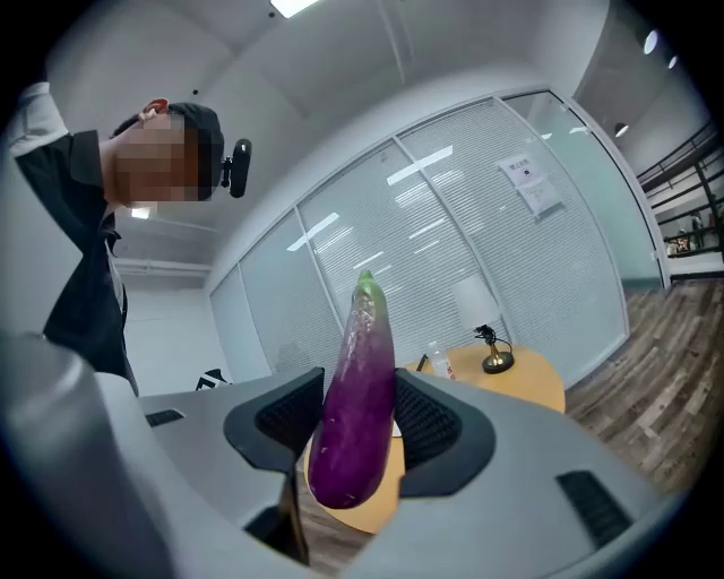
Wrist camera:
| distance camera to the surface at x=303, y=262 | 1.51 m |
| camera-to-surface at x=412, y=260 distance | 1.15 m |
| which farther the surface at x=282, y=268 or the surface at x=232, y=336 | the surface at x=232, y=336 |
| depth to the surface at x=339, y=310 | 1.37 m |
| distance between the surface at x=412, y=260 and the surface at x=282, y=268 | 1.24 m |
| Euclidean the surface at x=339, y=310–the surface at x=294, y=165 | 1.64 m |
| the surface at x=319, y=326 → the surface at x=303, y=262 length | 0.59 m |
